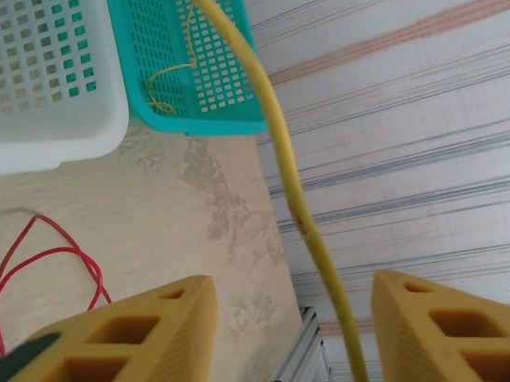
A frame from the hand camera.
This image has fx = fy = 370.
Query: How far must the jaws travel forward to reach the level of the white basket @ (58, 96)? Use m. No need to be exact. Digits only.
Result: 0.18
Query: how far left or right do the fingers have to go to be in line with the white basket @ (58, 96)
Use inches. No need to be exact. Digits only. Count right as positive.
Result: -7
